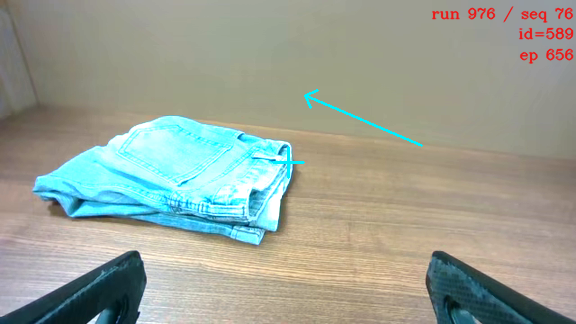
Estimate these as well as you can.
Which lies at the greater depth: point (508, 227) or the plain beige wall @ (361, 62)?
plain beige wall @ (361, 62)

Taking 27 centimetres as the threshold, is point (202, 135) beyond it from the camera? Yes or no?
Yes

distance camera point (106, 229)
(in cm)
32.9

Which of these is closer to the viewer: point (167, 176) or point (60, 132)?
point (167, 176)

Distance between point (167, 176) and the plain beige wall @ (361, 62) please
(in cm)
40.2

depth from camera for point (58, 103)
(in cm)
62.3

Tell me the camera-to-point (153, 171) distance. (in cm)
36.1

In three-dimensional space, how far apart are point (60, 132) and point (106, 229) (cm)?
30.4

